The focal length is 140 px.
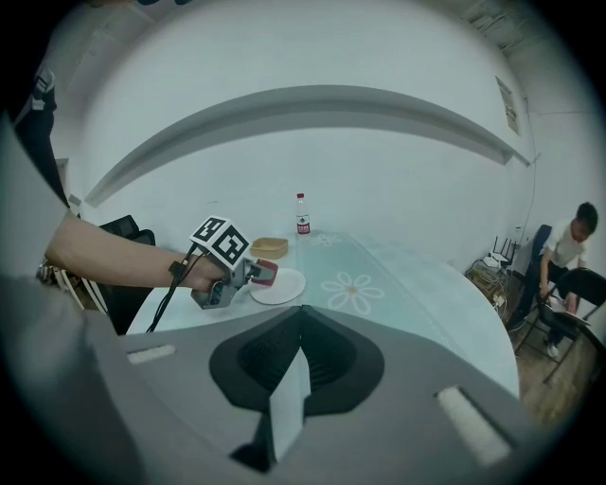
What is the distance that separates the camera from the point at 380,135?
64.2cm

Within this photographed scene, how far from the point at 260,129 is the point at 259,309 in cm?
85.4

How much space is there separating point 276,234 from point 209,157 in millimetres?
634

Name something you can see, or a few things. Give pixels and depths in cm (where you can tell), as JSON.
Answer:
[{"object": "person", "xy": [566, 261]}, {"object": "meat", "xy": [271, 265], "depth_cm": 36.4}, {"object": "plate", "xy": [285, 286], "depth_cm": 38.0}]

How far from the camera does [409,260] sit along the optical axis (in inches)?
16.77

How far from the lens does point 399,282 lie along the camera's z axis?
1.118 feet

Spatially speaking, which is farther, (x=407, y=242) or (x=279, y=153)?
(x=407, y=242)

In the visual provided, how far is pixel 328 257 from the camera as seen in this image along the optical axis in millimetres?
525

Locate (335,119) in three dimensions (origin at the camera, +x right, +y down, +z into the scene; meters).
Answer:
(0.173, -0.644, 0.629)

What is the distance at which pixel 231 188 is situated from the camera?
768 mm

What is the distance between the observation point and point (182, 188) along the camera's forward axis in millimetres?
766

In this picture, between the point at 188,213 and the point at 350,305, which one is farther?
the point at 188,213

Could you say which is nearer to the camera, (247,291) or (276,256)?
(247,291)

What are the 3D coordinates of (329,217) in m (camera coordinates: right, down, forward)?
(0.147, -0.127, 0.810)

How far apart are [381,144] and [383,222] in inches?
17.91

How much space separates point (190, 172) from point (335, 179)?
90.7 cm

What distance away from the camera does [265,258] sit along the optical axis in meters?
0.559

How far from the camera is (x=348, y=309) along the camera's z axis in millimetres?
290
